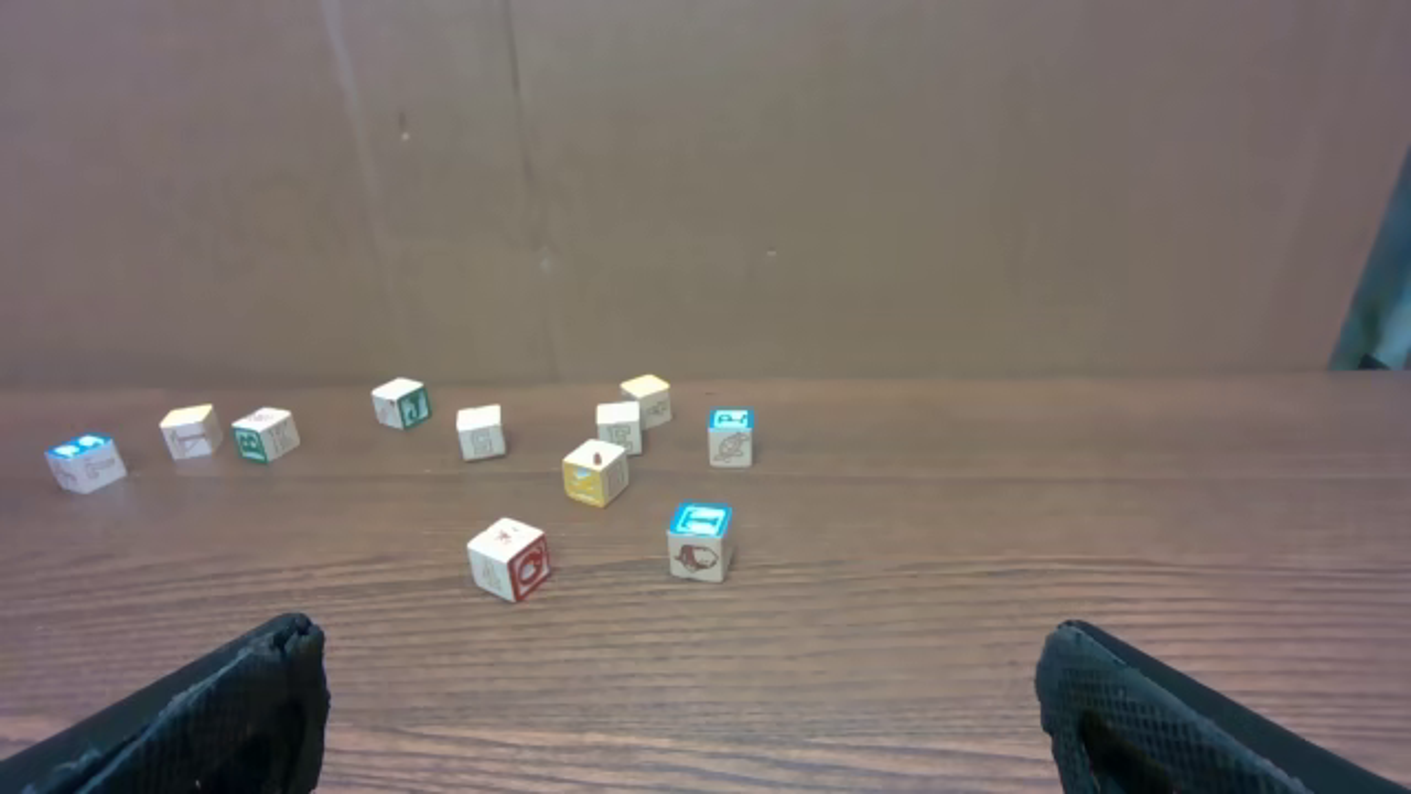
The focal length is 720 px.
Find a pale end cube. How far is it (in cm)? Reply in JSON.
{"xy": [508, 550], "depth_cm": 37.6}
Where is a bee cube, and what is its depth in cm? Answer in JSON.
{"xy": [697, 537], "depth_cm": 38.1}
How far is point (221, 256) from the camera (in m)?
0.641
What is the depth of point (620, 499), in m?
0.468
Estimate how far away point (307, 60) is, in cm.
55.7
